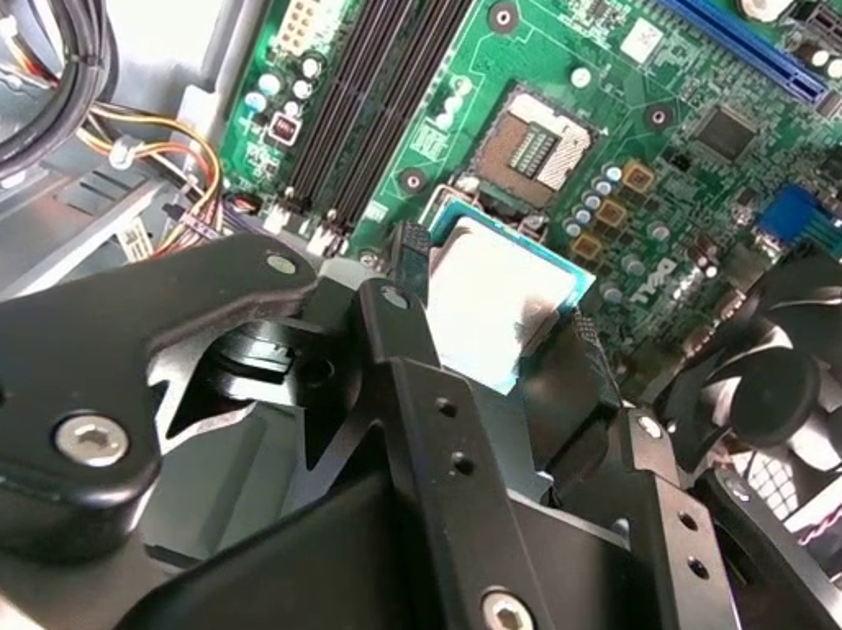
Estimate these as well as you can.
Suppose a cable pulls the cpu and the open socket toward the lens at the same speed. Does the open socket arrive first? no
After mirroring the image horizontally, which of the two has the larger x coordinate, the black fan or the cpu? the cpu
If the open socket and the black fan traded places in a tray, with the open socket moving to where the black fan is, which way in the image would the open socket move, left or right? right
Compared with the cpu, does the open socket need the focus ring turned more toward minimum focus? no
